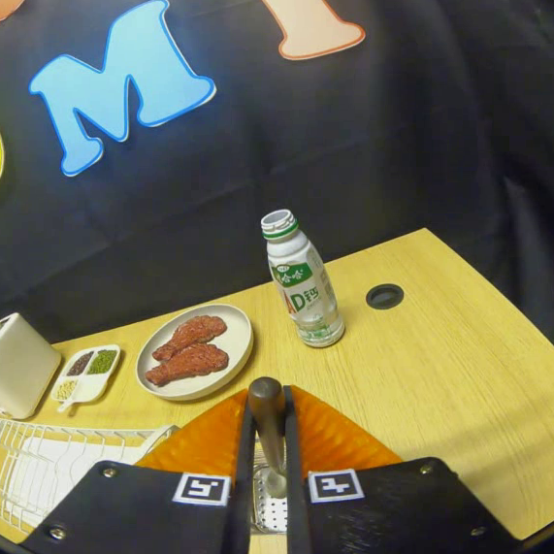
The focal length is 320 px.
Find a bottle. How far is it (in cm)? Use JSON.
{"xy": [297, 270], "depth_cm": 31.7}
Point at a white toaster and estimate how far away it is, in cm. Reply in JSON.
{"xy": [9, 372], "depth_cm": 40.8}
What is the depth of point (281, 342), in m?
0.417
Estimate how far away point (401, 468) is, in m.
0.063
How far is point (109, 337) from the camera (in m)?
0.612
